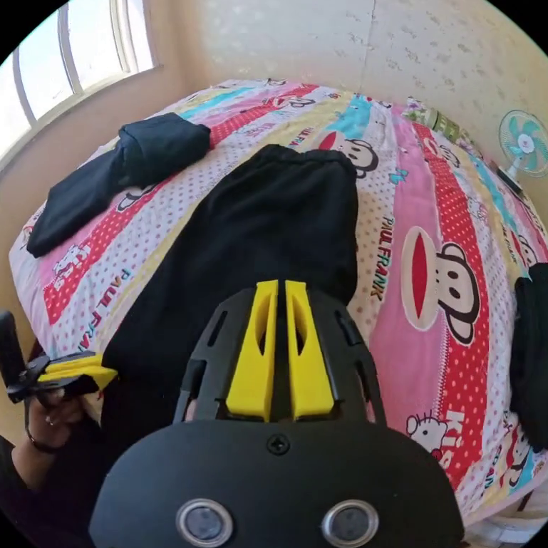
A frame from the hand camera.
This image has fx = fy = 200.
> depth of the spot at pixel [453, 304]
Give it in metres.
around 0.248 m
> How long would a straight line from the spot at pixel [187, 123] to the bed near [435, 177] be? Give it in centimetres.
around 73.2 cm
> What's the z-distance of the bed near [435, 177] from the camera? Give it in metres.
around 0.445 m
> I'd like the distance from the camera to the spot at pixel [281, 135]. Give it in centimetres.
around 49.0 cm
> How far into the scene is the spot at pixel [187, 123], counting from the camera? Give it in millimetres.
around 448 mm
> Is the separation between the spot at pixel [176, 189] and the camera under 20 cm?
no
